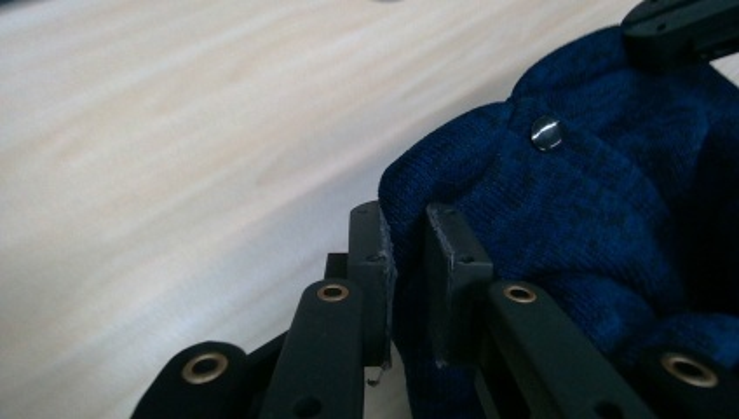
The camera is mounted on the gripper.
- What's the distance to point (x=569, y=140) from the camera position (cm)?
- Depth: 12.2 cm.
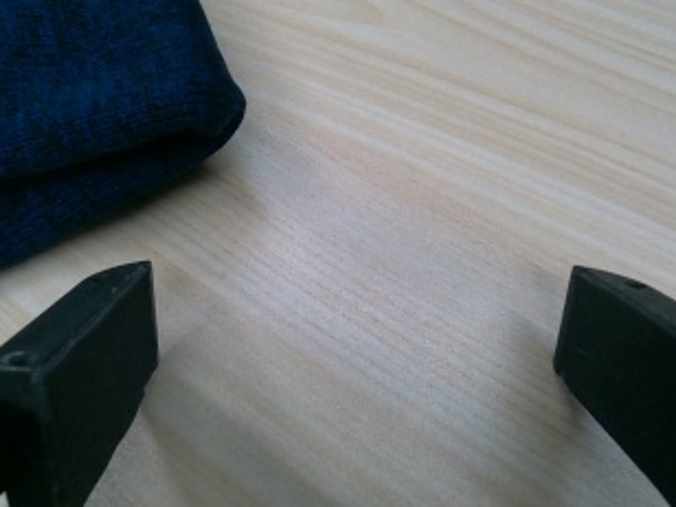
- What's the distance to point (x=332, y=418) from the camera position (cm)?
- Depth: 9.9 cm.
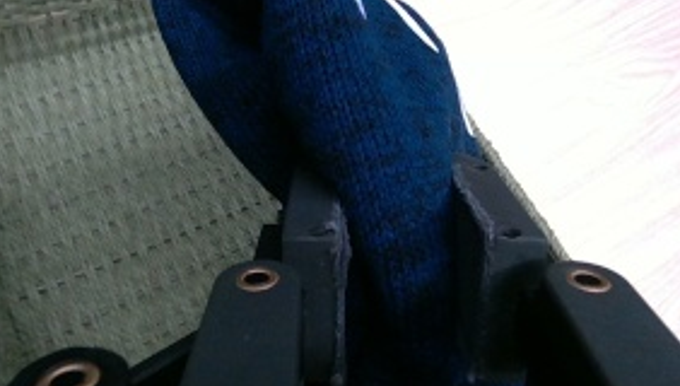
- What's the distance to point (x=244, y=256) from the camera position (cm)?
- Depth: 33.8 cm.
